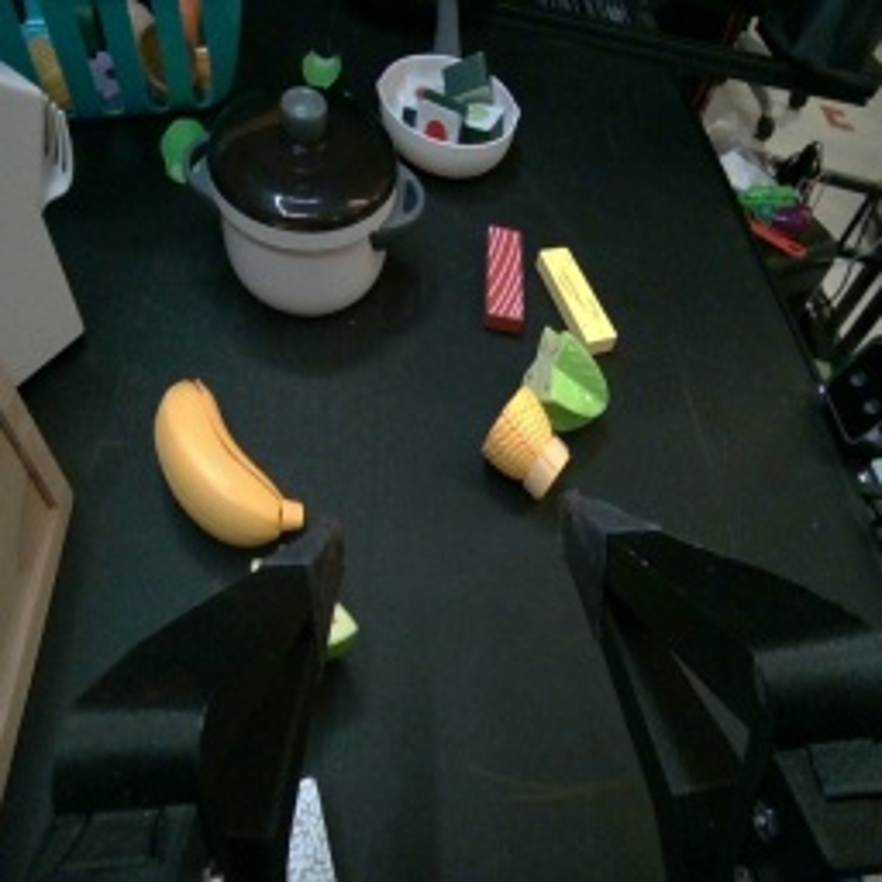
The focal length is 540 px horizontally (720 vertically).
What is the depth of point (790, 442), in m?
0.361
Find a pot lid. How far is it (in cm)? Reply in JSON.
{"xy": [308, 156], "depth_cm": 30.8}
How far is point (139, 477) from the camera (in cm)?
27.8
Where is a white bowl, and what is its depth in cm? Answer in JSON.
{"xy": [449, 108], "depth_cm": 42.8}
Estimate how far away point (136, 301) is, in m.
0.331
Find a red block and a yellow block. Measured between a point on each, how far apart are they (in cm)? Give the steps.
Red block: pixel (501, 280), depth: about 37.6 cm
Yellow block: pixel (573, 301), depth: about 37.4 cm
Gap across the image: about 5.1 cm
Depth gap = 37.6 - 37.4 = 0.2 cm
Total distance = sqrt(gap across the image^2 + depth gap^2) = sqrt(5.1^2 + 0.2^2) = 5.1 cm
